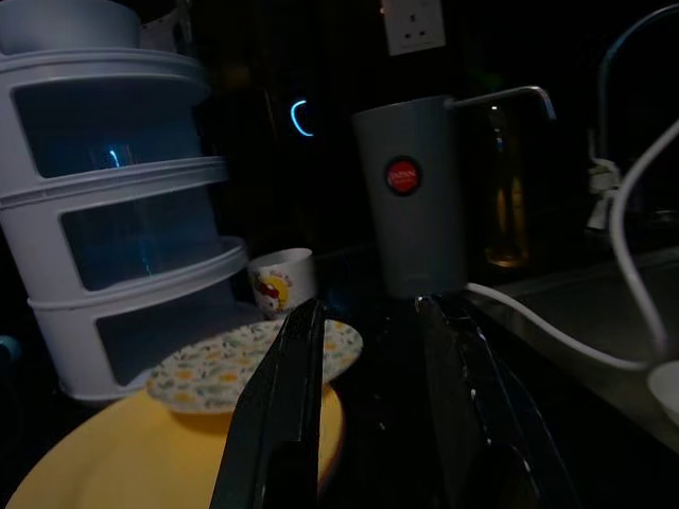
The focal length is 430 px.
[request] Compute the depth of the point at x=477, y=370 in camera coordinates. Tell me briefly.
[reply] Looking through the camera, the point at x=477, y=370 is about 3.0 in away.
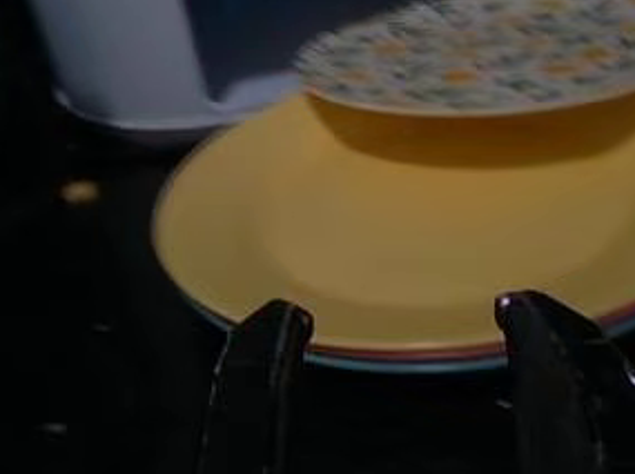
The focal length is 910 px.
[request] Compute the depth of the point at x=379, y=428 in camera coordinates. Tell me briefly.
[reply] Looking through the camera, the point at x=379, y=428 is about 10.4 in away.
